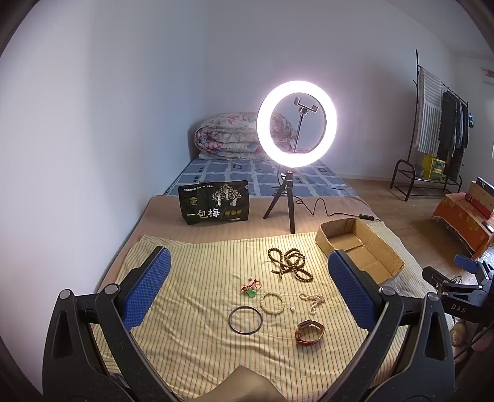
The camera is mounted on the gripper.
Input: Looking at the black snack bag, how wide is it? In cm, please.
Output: 12.2 cm.
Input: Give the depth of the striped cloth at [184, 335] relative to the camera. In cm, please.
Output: 29.5 cm.
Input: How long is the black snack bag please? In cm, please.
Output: 23.0 cm.
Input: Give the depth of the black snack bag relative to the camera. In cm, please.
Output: 61.5 cm.
